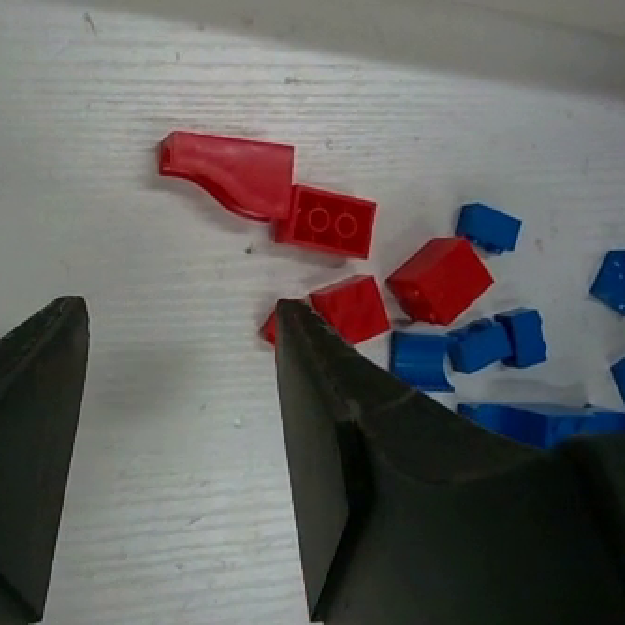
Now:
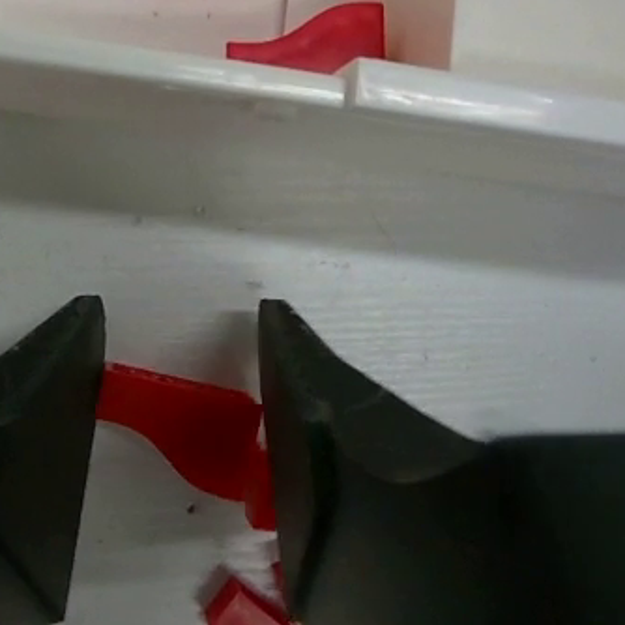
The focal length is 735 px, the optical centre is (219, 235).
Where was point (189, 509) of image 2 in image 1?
[247, 251]
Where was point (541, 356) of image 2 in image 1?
[497, 142]
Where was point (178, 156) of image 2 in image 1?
out of view
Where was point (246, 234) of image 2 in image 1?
[283, 41]
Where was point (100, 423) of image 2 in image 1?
[178, 183]
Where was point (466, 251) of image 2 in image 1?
[443, 61]
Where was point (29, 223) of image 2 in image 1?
[117, 24]
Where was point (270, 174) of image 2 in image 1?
out of view
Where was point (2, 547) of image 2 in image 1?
on the gripper
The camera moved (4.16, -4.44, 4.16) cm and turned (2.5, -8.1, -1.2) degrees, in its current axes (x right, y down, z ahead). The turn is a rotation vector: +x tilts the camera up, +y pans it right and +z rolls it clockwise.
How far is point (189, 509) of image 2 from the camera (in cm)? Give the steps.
Same point in image 1: (247, 251)
Lens distortion: small
Without the rotation = (247, 251) rotated by (-2.5, 8.1, 1.2) degrees = (352, 285)
Disparity in y = 285 − 509 = -224 px
Pixels from centre = 285 − 235 = 50 px
Depth = (focal length × move down − pixels from centre × move ahead) ÷ disparity = (735 × (-4.44) − 50 × 4.16) ÷ (-224) = (-3263.4 − 208) ÷ (-224) = -3471.4 ÷ (-224) = 15.5 cm
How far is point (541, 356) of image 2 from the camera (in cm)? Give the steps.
Same point in image 1: (497, 142)
Lens distortion: small
Without the rotation = (497, 142) rotated by (-2.5, 8.1, 1.2) degrees = (623, 177)
Disparity in y = 177 − 356 = -179 px
Pixels from centre = 177 − 235 = -58 px
Depth = (focal length × move down − pixels from centre × move ahead) ÷ disparity = (735 × (-4.44) − (-58) × 4.16) ÷ (-179) = (-3263.4 − (-241.28)) ÷ (-179) = -3022.12 ÷ (-179) = 16.9 cm
